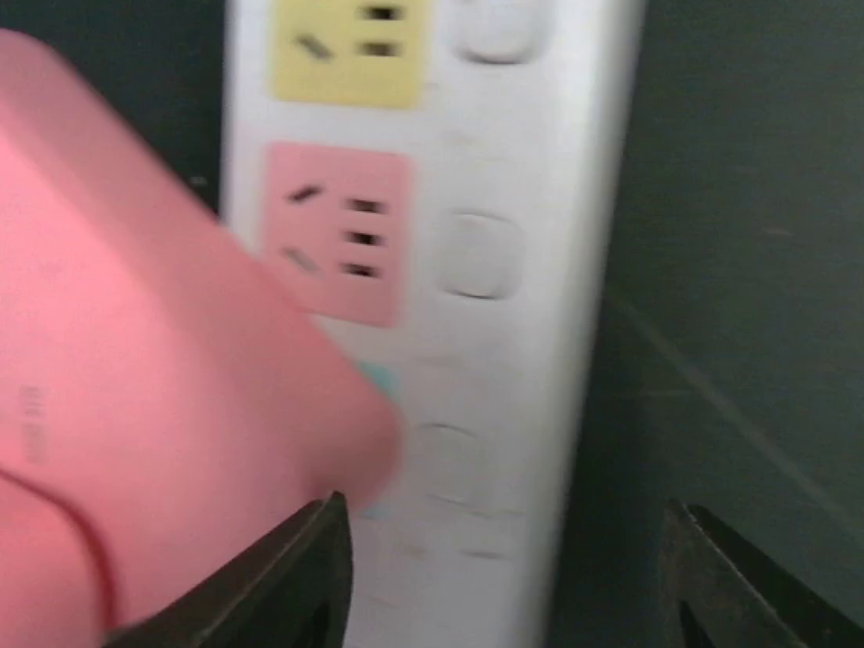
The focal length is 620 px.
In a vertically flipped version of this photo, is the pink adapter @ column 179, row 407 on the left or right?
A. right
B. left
B
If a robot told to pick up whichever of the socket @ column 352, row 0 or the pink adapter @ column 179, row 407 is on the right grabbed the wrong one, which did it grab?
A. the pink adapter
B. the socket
A
